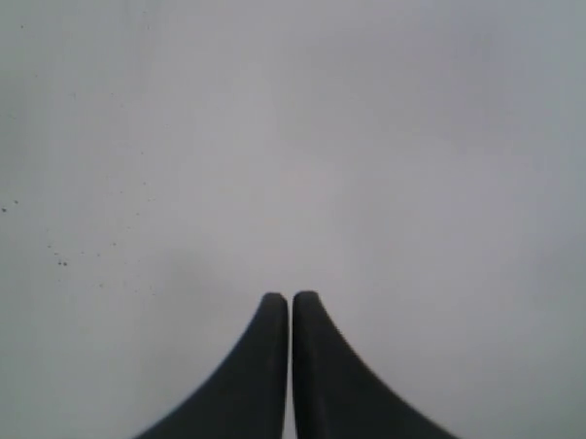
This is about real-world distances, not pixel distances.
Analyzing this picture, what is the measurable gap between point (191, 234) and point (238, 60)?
282mm

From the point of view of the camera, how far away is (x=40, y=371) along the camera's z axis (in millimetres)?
813

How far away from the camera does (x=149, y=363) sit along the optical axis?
77.8 centimetres

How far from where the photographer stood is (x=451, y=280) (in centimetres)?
68.4

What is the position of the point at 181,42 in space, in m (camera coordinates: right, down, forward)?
(-0.177, -0.281, 0.750)

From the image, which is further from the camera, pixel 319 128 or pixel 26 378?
pixel 26 378

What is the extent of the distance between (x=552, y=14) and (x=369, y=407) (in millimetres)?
741

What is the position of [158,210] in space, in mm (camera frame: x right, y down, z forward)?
(-214, -15, 766)

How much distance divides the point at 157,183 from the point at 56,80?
247 mm

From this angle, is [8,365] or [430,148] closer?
[430,148]

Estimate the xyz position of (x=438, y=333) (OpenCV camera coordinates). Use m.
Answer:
(0.206, 0.161, 0.690)

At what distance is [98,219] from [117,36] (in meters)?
0.298

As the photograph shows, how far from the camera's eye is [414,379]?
70.0 centimetres

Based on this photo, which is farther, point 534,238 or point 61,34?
point 61,34

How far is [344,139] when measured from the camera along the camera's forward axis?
2.326 ft

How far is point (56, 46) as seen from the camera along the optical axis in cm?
78.7

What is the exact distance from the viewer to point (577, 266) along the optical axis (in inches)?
25.55

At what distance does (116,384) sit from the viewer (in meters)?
0.790

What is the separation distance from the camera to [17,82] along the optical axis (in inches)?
31.55

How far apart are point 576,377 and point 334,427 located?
2.369 ft

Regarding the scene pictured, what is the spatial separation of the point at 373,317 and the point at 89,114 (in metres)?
0.554
